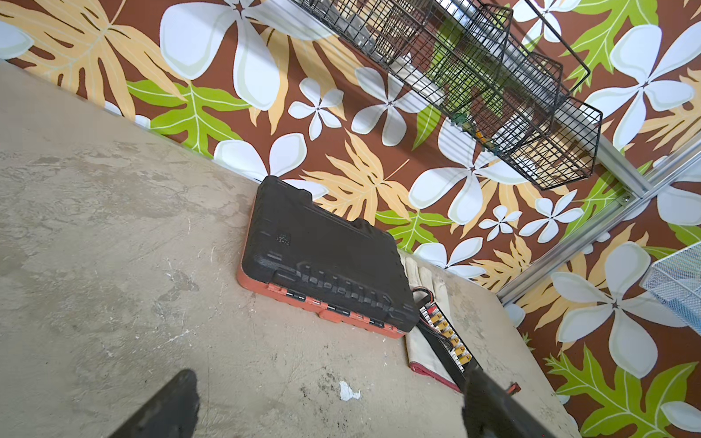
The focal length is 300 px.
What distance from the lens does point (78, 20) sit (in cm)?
39.9

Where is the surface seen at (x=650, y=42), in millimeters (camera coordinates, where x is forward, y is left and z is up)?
(533, -500, 276)

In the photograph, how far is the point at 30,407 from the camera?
0.625 feet

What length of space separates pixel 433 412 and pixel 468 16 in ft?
1.716

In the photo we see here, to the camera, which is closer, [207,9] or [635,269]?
[207,9]

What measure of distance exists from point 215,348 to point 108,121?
0.367 m

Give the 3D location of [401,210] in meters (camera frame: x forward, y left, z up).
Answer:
(0.673, -0.112, 0.018)

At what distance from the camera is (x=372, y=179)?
61.8 centimetres

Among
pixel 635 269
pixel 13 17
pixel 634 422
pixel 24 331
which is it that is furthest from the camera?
pixel 635 269

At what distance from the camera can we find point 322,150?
1.854 feet

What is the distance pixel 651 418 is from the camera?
1.919 feet

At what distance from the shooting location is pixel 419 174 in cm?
62.8

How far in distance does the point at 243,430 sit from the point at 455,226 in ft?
1.972

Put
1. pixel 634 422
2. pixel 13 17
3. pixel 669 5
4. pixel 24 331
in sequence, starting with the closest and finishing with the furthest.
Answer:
pixel 24 331 < pixel 13 17 < pixel 669 5 < pixel 634 422

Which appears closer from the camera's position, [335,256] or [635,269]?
[335,256]

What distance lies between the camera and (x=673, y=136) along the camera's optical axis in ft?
2.152

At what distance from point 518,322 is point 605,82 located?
57.5 cm

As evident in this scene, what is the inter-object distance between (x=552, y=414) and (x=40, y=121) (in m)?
0.928

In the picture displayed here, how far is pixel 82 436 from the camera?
0.197 m

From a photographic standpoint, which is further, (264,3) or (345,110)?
(345,110)

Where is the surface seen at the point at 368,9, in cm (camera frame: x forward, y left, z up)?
(42.7, -2.4, 27.8)

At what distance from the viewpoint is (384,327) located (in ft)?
1.382

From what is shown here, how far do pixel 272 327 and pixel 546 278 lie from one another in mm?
787
